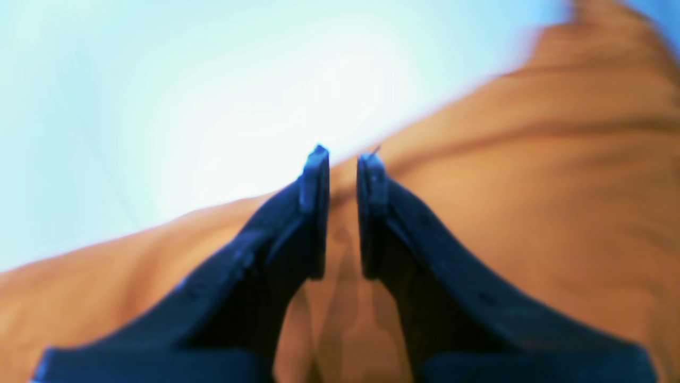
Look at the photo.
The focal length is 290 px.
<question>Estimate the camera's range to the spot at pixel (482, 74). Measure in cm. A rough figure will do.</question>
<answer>21 centimeters</answer>
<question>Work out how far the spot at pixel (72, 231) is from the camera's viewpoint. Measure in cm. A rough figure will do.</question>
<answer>16 centimeters</answer>
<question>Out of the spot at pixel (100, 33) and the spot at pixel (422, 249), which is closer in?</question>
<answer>the spot at pixel (422, 249)</answer>
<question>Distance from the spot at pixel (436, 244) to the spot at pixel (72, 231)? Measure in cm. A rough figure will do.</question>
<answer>20 centimeters</answer>
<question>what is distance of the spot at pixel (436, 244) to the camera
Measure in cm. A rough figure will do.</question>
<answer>7 centimeters</answer>
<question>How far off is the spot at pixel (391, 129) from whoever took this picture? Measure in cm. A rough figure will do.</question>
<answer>20 centimeters</answer>
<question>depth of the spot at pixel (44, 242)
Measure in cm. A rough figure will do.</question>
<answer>16 centimeters</answer>
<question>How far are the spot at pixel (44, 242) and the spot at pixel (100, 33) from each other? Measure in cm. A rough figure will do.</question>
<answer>13 centimeters</answer>
